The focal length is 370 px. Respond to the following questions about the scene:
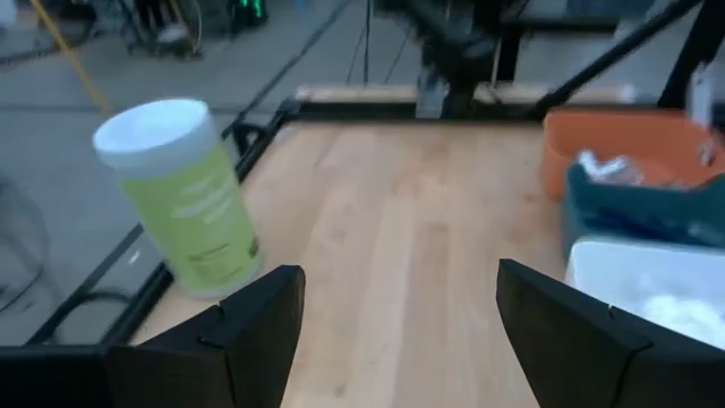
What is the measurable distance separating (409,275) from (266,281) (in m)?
0.377

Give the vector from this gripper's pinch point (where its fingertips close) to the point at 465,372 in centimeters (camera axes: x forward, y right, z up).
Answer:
(24.6, 8.7, -14.2)

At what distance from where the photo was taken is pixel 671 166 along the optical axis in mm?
530

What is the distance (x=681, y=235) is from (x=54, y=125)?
156.72 inches

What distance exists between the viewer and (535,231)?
48.8 cm

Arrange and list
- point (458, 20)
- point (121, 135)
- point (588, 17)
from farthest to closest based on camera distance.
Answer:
1. point (588, 17)
2. point (458, 20)
3. point (121, 135)

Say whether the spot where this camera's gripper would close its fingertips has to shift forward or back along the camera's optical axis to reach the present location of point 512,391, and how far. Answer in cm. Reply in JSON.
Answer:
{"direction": "forward", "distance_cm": 22.9}

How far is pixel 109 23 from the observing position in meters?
4.638

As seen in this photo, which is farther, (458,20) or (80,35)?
(80,35)

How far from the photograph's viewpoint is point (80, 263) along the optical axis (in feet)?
5.756

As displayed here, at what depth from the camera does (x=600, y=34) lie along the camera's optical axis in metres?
0.959

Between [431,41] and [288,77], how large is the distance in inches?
112.17

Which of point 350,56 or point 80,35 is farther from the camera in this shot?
point 80,35

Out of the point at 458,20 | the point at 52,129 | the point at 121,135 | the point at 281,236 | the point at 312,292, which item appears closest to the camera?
the point at 121,135

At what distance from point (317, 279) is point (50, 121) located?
3.758 m

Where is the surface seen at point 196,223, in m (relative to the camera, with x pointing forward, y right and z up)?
(0.374, -0.173, -0.017)

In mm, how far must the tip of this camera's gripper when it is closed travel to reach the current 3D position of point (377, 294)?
335

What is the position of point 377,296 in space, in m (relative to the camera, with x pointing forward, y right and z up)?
(0.431, 0.014, -0.104)

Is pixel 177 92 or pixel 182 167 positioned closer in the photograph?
pixel 182 167

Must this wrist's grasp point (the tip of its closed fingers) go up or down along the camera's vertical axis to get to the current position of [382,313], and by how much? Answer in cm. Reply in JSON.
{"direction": "down", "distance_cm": 10.0}

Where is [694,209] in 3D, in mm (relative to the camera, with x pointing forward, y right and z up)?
(456, 415, -2)

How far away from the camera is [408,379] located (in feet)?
1.167

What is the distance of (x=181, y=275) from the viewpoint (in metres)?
0.427

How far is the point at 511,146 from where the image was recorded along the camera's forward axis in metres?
0.647

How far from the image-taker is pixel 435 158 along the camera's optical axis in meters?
0.639

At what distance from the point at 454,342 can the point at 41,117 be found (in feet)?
13.525

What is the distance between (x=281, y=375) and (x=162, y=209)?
0.324 meters
